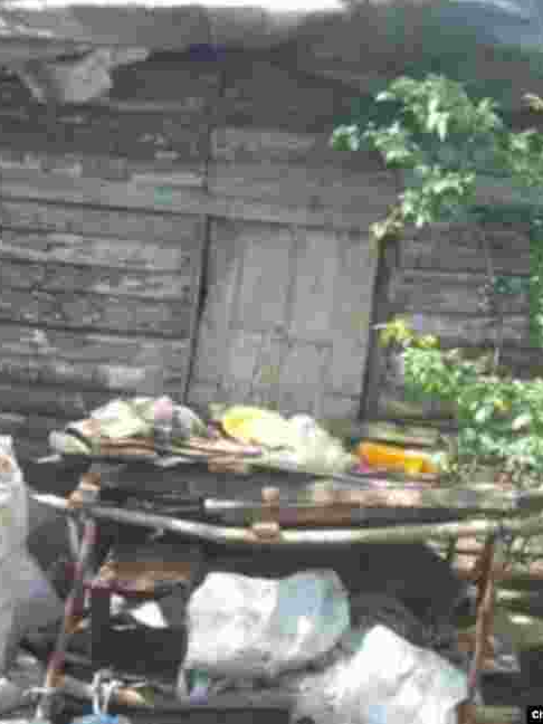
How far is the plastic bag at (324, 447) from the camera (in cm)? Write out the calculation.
Endpoints: (289, 420), (348, 470)
True size ≈ 32.0 cm
Apparent size = √((348 − 289)² + (470 − 420)²) = 77 px
Focal length ≈ 1530 px
Distance = focal length × true size / apparent size = 1530 × 32.0 / 77 = 635.8 cm
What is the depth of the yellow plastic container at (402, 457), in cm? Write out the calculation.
Endpoints: (353, 453), (439, 464)
True size ≈ 36.9 cm
Apparent size = √((439 − 353)² + (464 − 453)²) = 87 px
Distance = focal length × true size / apparent size = 1530 × 36.9 / 87 = 648.9 cm
